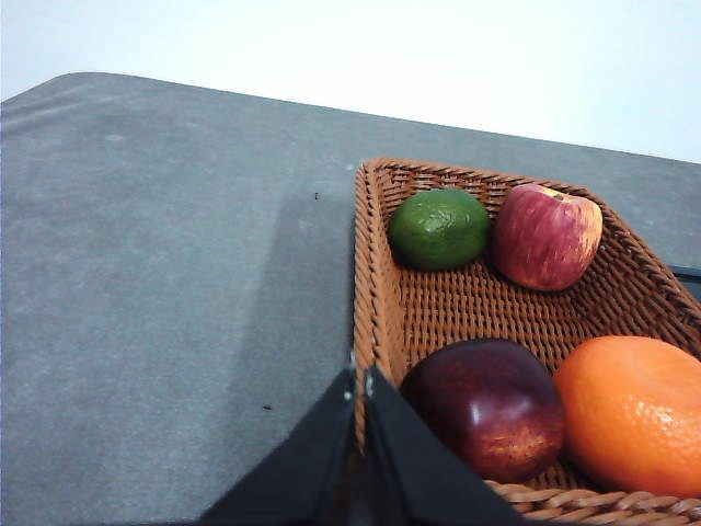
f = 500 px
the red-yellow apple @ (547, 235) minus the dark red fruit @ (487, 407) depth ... 13.5 centimetres
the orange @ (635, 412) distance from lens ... 20.4 centimetres
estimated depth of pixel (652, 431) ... 19.9 centimetres
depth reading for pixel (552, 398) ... 20.2 centimetres
